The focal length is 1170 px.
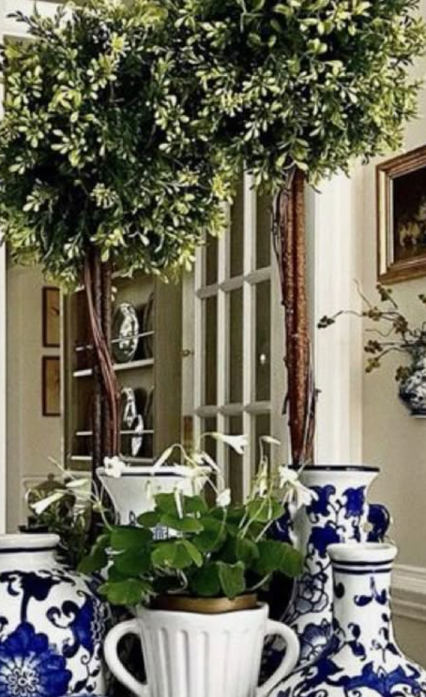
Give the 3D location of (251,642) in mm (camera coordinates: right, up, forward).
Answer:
(25, -194, 766)

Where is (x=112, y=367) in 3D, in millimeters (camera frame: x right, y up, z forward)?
(-82, -16, 951)

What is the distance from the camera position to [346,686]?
681 millimetres

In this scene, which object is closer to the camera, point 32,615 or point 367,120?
point 32,615

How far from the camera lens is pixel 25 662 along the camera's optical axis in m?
0.74

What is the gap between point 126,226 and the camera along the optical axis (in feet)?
3.12

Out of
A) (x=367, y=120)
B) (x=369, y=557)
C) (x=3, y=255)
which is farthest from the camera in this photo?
(x=3, y=255)

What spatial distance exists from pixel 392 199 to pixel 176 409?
57.2 inches

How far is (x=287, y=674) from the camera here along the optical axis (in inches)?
31.0

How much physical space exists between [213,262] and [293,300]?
2.53 m

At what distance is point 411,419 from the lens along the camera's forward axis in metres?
2.75

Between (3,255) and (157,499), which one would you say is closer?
(157,499)

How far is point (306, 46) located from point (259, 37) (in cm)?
4

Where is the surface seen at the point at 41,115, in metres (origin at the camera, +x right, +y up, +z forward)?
(-0.13, 0.18, 0.93)

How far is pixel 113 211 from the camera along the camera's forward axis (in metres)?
0.94

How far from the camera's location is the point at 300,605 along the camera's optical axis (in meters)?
0.83

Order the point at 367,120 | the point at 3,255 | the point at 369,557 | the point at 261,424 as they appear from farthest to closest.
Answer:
the point at 261,424 → the point at 3,255 → the point at 367,120 → the point at 369,557

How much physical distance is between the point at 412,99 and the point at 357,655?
1.53 ft

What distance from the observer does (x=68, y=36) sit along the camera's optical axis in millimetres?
964

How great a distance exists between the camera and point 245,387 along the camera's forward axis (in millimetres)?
3188

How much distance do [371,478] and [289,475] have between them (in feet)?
0.23

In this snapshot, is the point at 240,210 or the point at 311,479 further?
the point at 240,210

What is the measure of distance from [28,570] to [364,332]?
7.43 ft
